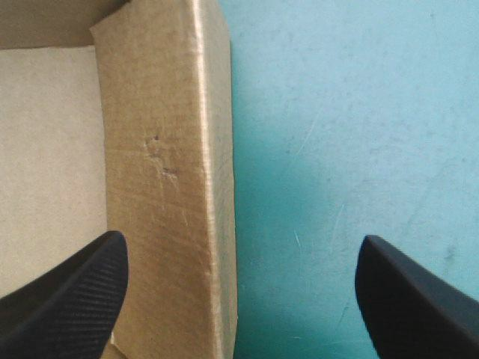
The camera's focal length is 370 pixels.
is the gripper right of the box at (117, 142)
Yes
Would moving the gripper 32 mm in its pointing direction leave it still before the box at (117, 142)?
Yes
